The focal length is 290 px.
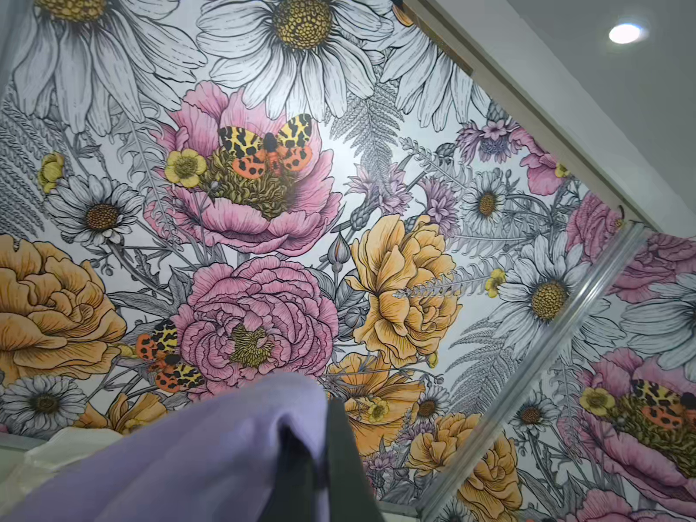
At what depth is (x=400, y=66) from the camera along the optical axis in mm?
515

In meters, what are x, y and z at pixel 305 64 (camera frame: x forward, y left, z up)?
(0.465, 0.072, 0.301)

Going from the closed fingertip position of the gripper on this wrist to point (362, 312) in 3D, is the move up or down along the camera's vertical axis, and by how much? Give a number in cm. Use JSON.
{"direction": "down", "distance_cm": 5.6}

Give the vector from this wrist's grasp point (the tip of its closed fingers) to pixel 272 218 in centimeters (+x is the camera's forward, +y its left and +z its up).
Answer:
(43.3, 13.3, 12.2)

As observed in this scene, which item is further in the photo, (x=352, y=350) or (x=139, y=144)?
(x=352, y=350)

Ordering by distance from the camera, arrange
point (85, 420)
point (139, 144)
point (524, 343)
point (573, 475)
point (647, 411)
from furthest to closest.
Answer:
point (524, 343), point (573, 475), point (647, 411), point (85, 420), point (139, 144)

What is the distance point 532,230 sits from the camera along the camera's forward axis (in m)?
0.724

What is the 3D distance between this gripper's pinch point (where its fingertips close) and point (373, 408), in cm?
73.1

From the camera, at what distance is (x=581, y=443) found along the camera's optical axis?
2.395ft

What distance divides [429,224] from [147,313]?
0.578 m

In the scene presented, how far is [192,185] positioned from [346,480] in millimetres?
508

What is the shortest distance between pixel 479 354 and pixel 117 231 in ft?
2.792

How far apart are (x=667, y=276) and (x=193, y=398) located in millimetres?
1058

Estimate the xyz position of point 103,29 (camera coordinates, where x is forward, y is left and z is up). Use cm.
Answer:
(36.6, 34.0, 30.1)

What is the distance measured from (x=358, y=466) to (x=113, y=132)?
0.544 m

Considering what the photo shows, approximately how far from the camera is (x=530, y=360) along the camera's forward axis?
0.855 m

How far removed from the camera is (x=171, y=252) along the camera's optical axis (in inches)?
19.27

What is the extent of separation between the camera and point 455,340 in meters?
0.766

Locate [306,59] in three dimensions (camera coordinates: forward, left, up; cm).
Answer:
(46.4, 6.9, 30.8)

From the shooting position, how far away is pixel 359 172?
0.553 meters

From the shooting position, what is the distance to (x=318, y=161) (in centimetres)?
52.2

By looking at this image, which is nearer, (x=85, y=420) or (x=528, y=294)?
(x=85, y=420)

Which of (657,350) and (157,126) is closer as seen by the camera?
(157,126)

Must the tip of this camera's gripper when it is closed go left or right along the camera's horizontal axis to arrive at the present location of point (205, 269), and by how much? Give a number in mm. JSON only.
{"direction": "left", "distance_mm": 254}

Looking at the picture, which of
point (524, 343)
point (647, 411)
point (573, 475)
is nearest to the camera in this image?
point (647, 411)

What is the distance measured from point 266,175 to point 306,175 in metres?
0.071

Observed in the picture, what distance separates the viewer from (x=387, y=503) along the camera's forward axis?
893 mm
